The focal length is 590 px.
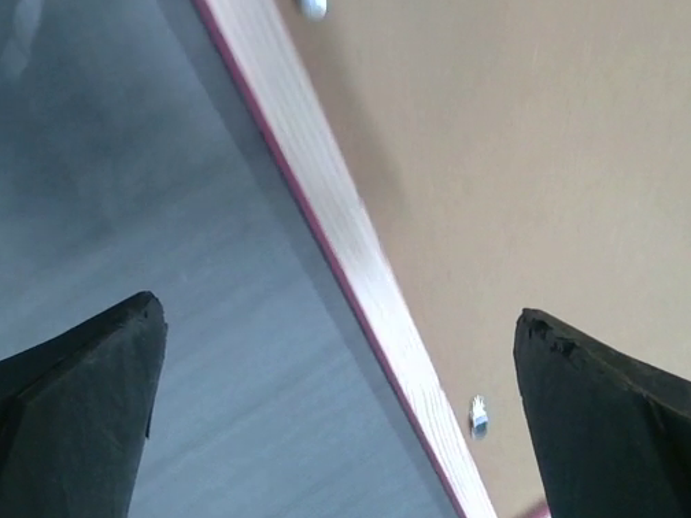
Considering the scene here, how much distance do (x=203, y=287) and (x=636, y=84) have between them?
0.17m

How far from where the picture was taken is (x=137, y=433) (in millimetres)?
131

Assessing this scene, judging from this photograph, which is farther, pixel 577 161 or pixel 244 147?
pixel 577 161

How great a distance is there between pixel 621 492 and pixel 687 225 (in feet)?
0.73

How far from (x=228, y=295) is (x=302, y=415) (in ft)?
0.22

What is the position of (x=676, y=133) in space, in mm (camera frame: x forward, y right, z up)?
(240, 137, 52)

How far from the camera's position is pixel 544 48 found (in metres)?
0.19

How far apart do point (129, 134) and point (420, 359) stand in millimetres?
144

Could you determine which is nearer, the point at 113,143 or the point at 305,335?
the point at 113,143

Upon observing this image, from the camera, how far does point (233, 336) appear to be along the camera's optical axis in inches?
7.92

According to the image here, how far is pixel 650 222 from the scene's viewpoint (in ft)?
0.86

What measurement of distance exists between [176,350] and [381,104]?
0.10m

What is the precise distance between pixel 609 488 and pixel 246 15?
13.1 cm

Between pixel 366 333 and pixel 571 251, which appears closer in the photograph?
pixel 366 333

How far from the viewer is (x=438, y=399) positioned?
25.9 cm

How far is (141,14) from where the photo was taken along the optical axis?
14.2 cm

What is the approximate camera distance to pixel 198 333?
19.5 cm

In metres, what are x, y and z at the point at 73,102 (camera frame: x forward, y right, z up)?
(0.145, -0.067, 0.039)

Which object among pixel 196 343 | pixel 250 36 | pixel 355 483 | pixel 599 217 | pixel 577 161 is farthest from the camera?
pixel 355 483

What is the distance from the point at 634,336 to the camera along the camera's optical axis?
307mm

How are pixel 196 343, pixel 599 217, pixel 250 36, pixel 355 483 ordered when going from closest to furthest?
pixel 250 36 → pixel 196 343 → pixel 599 217 → pixel 355 483

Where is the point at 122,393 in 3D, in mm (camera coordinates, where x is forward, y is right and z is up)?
(121, -45, -27)

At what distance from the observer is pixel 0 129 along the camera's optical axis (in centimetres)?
14.2
